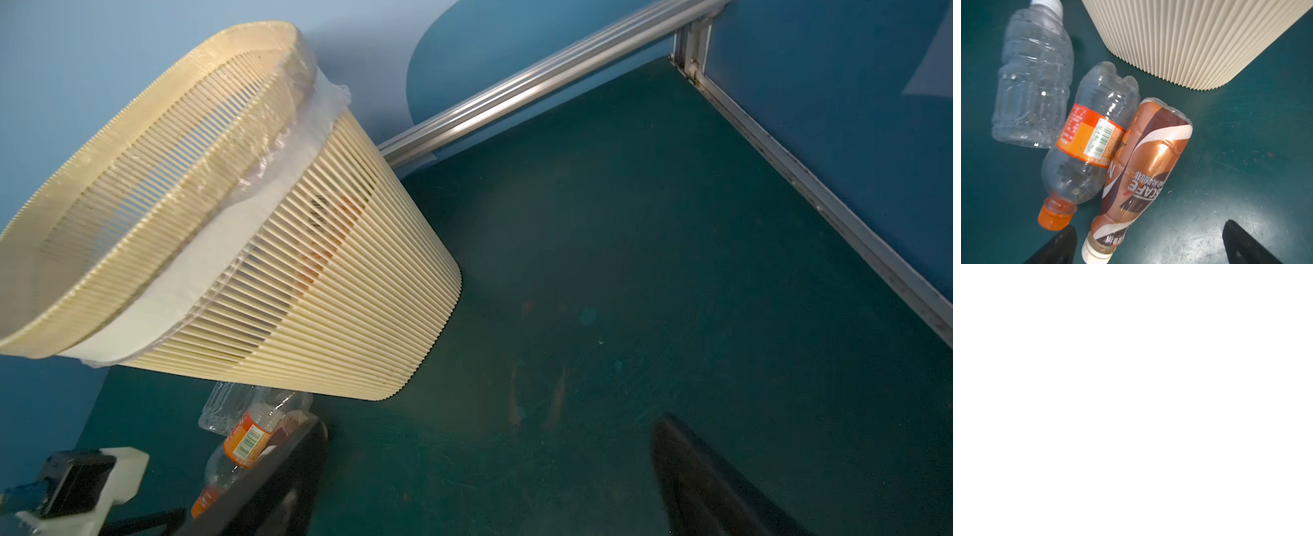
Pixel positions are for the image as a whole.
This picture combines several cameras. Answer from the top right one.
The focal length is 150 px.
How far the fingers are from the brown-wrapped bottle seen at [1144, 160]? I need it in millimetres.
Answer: 46 millimetres.
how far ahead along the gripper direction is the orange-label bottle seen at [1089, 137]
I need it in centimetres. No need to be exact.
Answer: 6 centimetres.
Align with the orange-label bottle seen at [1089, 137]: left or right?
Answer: Left.
